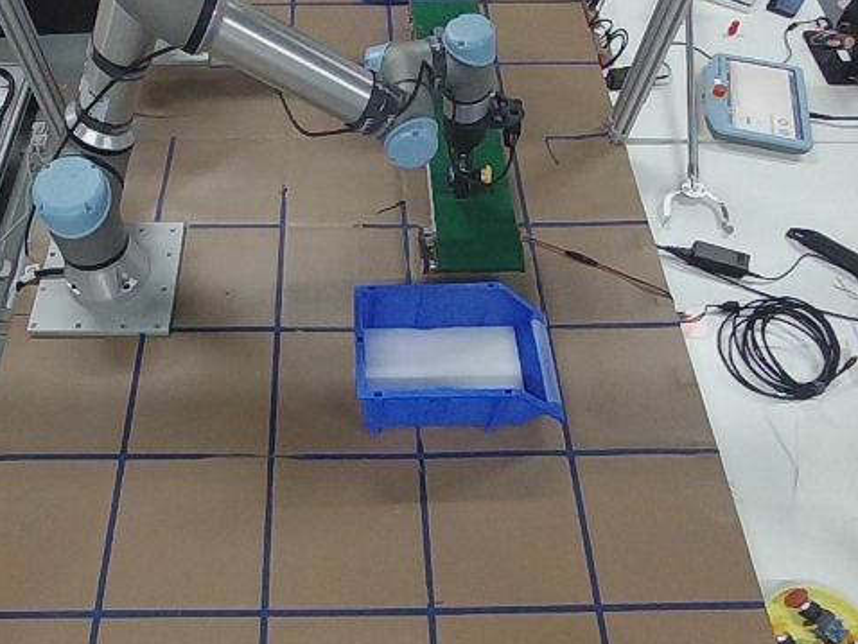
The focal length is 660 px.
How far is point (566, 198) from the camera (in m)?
1.328
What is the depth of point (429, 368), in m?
1.102
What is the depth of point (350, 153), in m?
1.395
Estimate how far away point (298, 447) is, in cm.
106.7
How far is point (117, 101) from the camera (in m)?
1.016
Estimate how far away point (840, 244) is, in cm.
134.7
